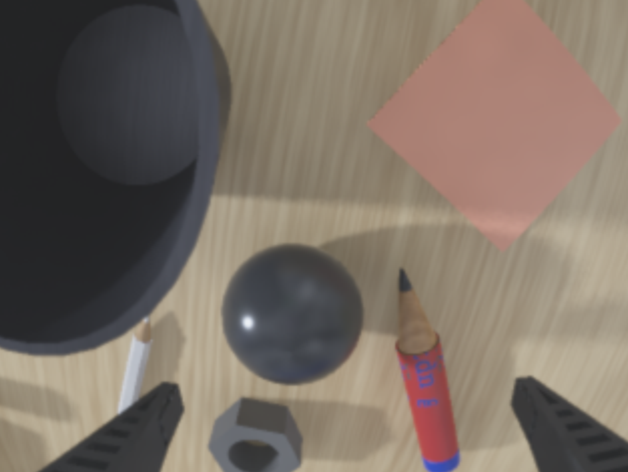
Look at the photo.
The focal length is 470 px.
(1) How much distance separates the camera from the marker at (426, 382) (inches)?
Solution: Maybe 6.1 inches.
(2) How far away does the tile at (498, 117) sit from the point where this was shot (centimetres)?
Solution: 13.7 centimetres, roughly.
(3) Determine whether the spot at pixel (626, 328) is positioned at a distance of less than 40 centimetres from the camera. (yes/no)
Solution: yes
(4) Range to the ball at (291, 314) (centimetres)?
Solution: Estimated at 11.9 centimetres.
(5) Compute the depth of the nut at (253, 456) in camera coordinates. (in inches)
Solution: 7.1 inches.
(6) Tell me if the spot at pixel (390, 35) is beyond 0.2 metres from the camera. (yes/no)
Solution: no
